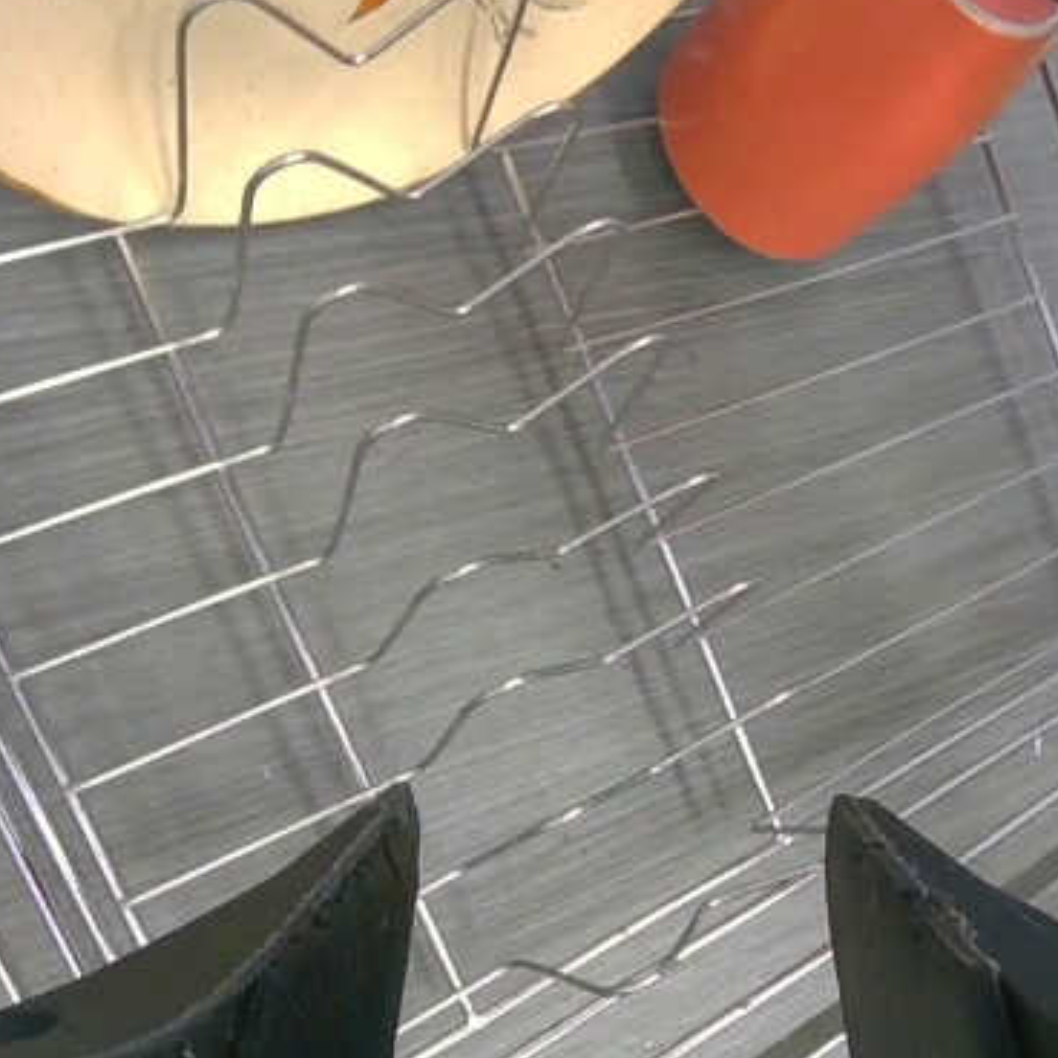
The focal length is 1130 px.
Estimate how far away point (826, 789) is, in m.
0.39
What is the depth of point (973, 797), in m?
0.42
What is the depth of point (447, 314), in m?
0.33
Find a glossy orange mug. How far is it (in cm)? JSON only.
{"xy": [817, 99], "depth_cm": 29.4}
